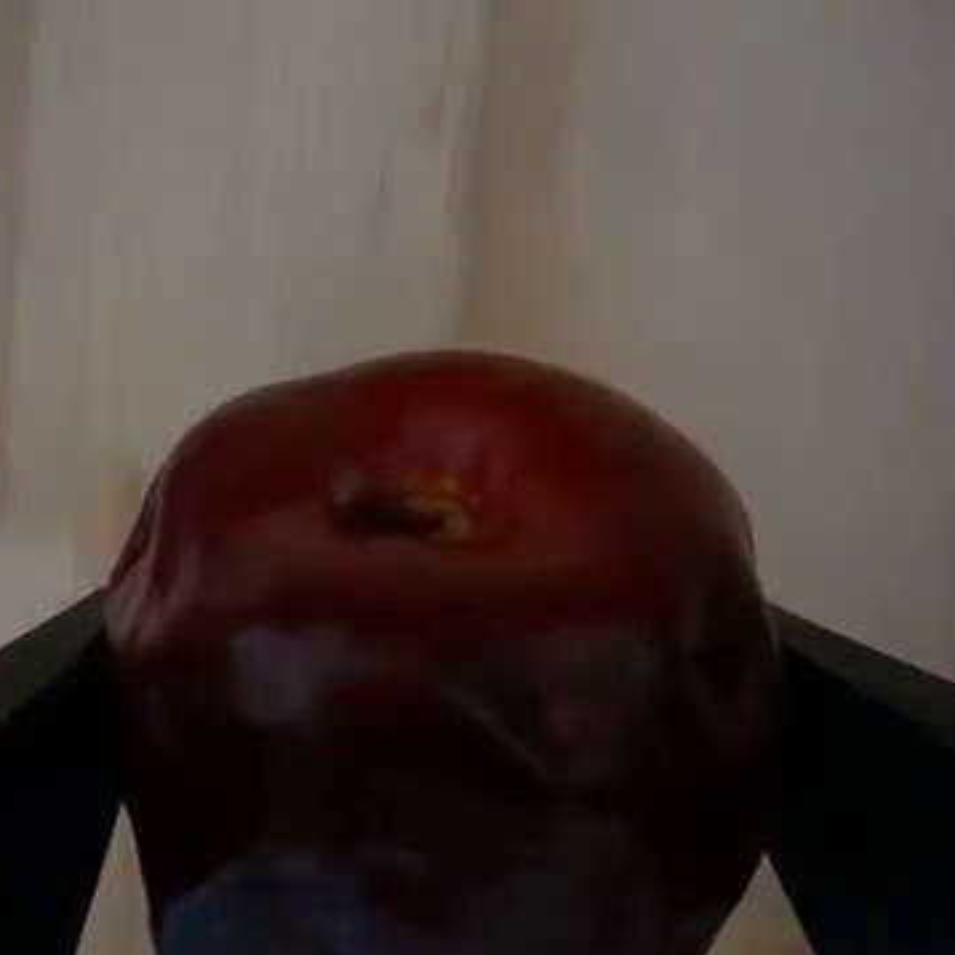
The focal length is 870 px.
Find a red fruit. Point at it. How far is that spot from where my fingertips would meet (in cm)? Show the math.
Where the fingertips would meet: at (441, 639), depth ≈ 11.0 cm
Red fruit: at (417, 734), depth ≈ 7.9 cm
Ahead = object depth - fingertip depth = 7.9 - 11.0 = -3.1 cm
Right of the fingertips ≈ -0.5 cm
Down from the fingertips ≈ 0.3 cm
Straight-line distance = √(ahead² + right² + down²) = √((-3.1)² + (-0.5)² + 0.3²) = 3.2 cm
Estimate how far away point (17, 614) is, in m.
0.242
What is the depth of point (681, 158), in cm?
19.3
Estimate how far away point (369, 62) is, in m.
0.200
